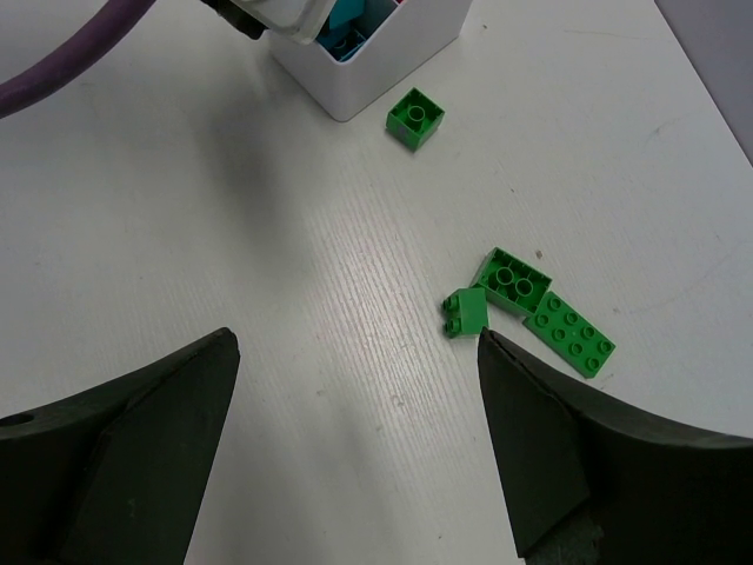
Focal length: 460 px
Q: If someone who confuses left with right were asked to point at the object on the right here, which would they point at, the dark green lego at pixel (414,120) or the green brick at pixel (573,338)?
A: the dark green lego
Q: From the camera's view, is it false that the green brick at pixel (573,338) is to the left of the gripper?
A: yes
